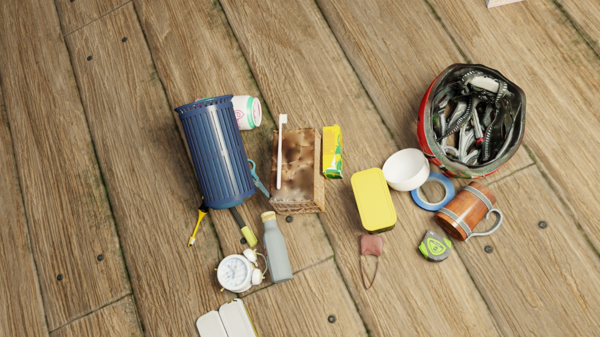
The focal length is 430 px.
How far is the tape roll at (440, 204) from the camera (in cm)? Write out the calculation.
Edge pixels: (418, 206), (447, 177)
Actual size ~ 9.4 cm
Size in pixels = sqrt((447 - 418)**2 + (206 - 177)**2) = 41 px
Distance = focal length * actual size / size in pixels = 430 * 9.4 / 41 = 98.6 cm
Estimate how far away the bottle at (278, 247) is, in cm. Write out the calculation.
Edge pixels: (266, 211), (282, 282)
Actual size ~ 16.8 cm
Size in pixels = sqrt((282 - 266)**2 + (282 - 211)**2) = 73 px
Distance = focal length * actual size / size in pixels = 430 * 16.8 / 73 = 99.0 cm
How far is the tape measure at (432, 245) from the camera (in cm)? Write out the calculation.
Edge pixels: (422, 240), (448, 256)
Actual size ~ 6.7 cm
Size in pixels = sqrt((448 - 422)**2 + (256 - 240)**2) = 31 px
Distance = focal length * actual size / size in pixels = 430 * 6.7 / 31 = 92.9 cm
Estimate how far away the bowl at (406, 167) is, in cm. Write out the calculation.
Edge pixels: (381, 169), (430, 169)
Actual size ~ 10.9 cm
Size in pixels = 430 - 381 = 49 px
Distance = focal length * actual size / size in pixels = 430 * 10.9 / 49 = 95.7 cm
